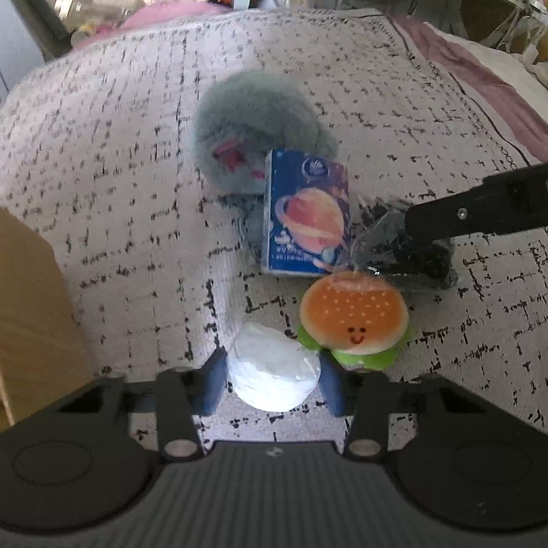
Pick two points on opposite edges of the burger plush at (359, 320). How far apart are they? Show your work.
True size ~ 5.7 cm
Opposite edges: (303, 298), (403, 338)
Apparent size = sqrt((403 - 303)**2 + (338 - 298)**2) = 108 px
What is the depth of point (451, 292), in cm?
18.8
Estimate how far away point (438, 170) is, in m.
0.243
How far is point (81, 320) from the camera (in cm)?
18.7
